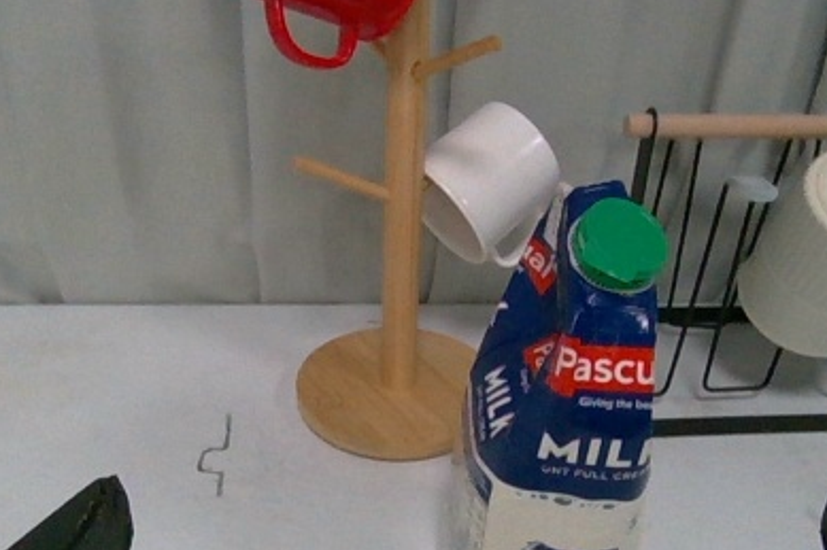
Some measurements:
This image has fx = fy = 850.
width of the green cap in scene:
31 millimetres
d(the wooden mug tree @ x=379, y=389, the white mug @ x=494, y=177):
149 millimetres
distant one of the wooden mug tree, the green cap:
The wooden mug tree
